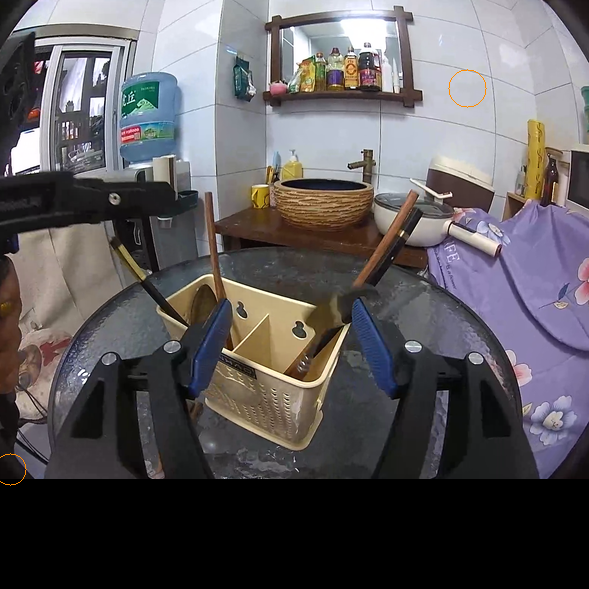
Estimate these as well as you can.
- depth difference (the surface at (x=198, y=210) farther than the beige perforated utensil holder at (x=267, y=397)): 84.5 centimeters
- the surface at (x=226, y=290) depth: 21.0 centimeters
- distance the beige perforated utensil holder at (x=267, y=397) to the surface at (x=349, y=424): 14.6 centimeters
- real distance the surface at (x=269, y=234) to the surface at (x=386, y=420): 66.1 centimeters
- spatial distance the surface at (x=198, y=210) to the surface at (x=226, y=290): 86.8 centimeters
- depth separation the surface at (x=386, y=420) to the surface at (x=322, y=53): 64.0 centimeters
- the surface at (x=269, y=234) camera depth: 78.5 centimeters
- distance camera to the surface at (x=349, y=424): 19.8 centimeters
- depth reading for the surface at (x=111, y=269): 89.1 centimeters
